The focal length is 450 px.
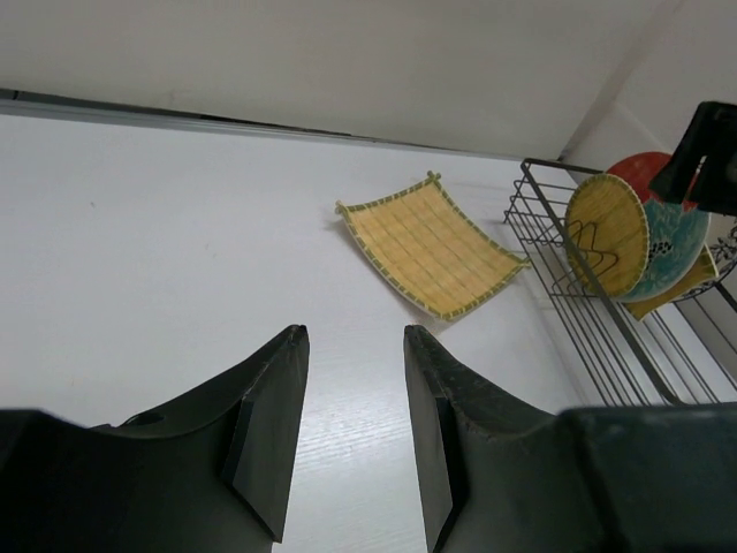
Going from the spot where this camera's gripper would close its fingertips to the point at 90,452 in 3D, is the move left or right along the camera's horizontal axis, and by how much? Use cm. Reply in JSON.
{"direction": "left", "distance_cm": 2.0}

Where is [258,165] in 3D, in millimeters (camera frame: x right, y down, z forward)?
(-159, -166, 633)

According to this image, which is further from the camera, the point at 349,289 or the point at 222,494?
the point at 349,289

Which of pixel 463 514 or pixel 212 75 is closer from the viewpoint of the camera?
pixel 463 514

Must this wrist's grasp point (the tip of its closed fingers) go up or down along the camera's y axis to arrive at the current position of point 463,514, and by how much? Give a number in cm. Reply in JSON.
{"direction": "down", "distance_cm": 1.8}

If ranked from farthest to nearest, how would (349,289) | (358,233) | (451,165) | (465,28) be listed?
(451,165) > (465,28) > (358,233) > (349,289)

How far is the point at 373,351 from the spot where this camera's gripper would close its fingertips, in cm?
36.0

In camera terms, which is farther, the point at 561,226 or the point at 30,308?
the point at 561,226

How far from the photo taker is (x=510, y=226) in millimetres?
749

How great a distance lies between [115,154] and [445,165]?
1.682 feet

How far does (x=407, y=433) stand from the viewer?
0.456m

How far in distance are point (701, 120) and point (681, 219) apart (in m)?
0.187

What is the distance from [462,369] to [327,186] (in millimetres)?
584

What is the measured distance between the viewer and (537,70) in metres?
0.807

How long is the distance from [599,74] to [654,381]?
2.157 ft

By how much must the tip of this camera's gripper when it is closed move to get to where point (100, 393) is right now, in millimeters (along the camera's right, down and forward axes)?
(-227, 79, 234)

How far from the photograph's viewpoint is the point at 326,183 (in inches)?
25.88

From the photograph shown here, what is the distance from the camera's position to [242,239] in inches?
21.29

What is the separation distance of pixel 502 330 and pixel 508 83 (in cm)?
48.0

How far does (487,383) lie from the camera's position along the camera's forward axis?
0.095 metres

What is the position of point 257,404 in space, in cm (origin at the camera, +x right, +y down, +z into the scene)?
(-2.1, 2.3, 8.4)

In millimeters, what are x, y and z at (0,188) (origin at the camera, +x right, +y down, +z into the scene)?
(-395, -101, 474)

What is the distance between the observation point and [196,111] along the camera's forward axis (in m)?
0.662

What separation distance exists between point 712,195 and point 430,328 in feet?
1.049

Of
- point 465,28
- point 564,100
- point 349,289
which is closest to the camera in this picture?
point 349,289

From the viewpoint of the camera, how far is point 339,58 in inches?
26.37

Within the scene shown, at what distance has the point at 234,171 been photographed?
2.002 ft
